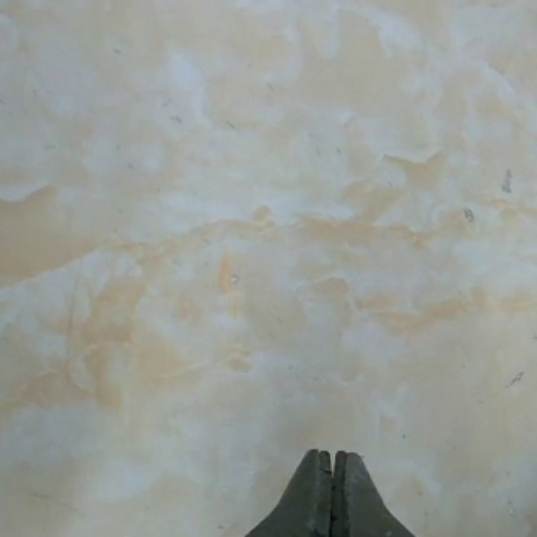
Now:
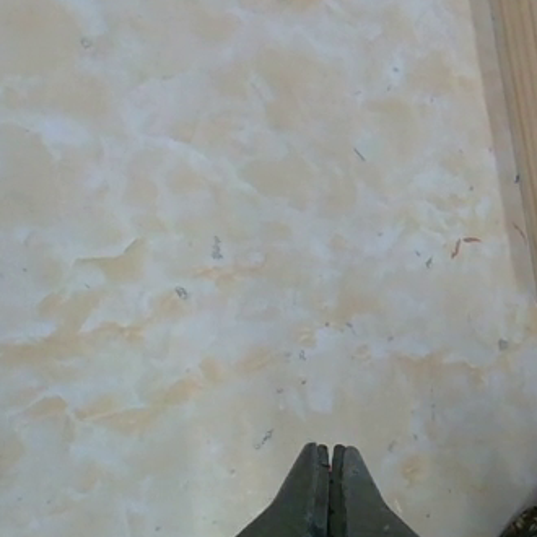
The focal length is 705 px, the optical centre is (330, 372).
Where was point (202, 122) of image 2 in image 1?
[517, 57]
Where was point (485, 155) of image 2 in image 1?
out of view
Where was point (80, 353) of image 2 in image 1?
[370, 245]
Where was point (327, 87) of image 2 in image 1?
out of view
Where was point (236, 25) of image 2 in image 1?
out of view
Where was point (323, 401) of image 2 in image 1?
out of view
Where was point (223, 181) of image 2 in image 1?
[525, 119]
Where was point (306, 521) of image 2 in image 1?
on the gripper
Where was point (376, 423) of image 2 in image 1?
out of view
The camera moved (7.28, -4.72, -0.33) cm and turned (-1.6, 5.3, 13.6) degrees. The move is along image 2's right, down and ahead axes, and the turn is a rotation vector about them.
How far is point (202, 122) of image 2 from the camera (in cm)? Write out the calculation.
In image 1: (517, 57)
Lens distortion: small
Corrected for the turn = (517, 57) rotated by (1.6, -5.3, -13.6) degrees = (371, 11)
Disparity in x = 371 - 202 = 169 px
Pixels from centre = 371 - 330 = 41 px
Depth = (focal length * move right - pixels from centre * move ahead) / disparity = (705 * 7.28 - 41 * (-0.33)) / 169 = (5132.4 - (-13.53)) / 169 = 5145.93 / 169 = 30.4 cm
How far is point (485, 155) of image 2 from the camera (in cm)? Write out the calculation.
In image 1: out of view, so can't triangulate
Depth by eye ~ 37.6 cm
